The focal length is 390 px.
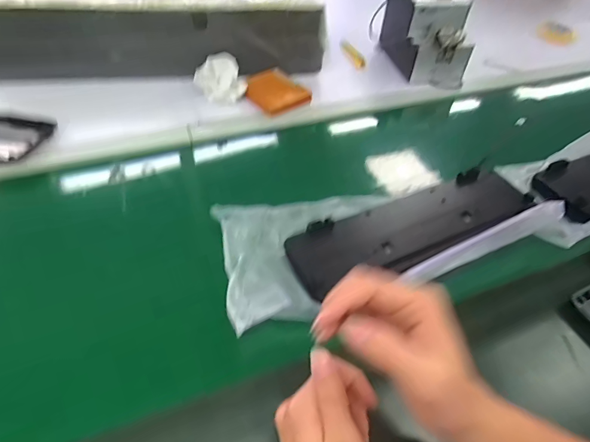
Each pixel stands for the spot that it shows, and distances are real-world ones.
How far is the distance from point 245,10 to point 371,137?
0.443 m

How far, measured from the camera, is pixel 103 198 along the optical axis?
0.576 m

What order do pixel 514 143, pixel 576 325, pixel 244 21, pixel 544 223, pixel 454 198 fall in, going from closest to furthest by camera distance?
1. pixel 576 325
2. pixel 544 223
3. pixel 454 198
4. pixel 244 21
5. pixel 514 143

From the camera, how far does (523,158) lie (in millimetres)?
993

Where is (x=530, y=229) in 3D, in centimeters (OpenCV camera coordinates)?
(30.1, 1.0, 48.8)

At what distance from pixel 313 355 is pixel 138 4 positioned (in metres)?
0.666

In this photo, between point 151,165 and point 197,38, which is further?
point 197,38

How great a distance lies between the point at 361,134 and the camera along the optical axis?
1.008 m

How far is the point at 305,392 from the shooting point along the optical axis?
0.954 ft

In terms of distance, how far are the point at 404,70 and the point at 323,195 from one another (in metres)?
0.404

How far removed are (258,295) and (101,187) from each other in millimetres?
310

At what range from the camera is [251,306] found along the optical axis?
41.9 cm

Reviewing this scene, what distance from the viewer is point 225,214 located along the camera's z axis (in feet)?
1.595

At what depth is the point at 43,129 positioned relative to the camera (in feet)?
2.057

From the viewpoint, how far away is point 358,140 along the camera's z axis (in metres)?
1.014

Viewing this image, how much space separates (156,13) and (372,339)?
68.4 centimetres

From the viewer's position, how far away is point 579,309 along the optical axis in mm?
428

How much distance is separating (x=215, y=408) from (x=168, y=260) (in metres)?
0.291

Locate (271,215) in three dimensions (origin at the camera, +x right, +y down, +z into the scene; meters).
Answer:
(-0.030, -0.007, 0.507)

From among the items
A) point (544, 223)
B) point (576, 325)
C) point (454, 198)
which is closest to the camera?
point (576, 325)

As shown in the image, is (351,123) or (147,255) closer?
(147,255)

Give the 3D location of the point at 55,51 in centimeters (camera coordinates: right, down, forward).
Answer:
(-41.1, -29.1, 68.2)
